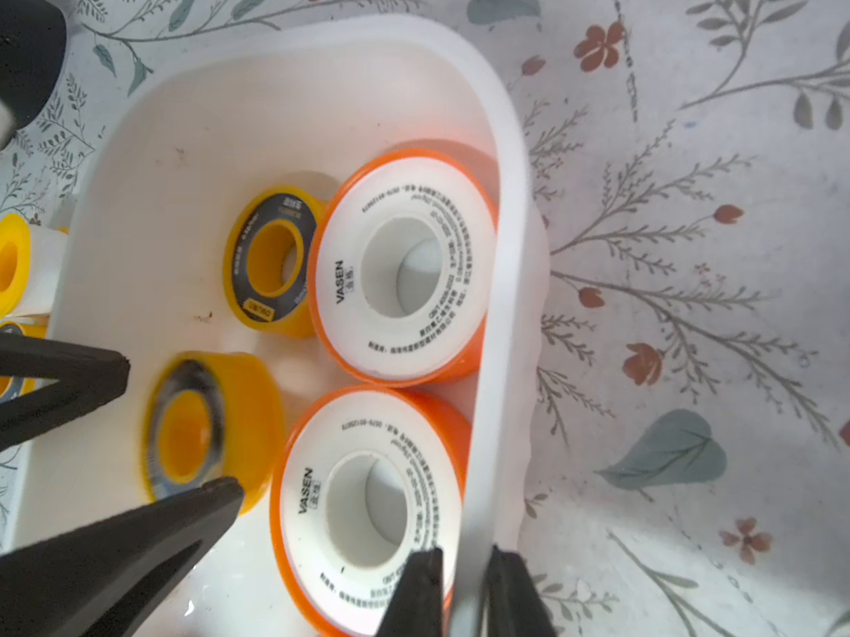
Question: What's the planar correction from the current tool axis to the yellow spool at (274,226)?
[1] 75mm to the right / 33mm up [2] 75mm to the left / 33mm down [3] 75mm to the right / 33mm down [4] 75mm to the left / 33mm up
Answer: 4

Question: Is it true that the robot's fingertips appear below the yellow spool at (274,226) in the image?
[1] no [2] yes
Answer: 2

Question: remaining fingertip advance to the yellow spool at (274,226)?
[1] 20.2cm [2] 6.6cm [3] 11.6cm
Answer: 3

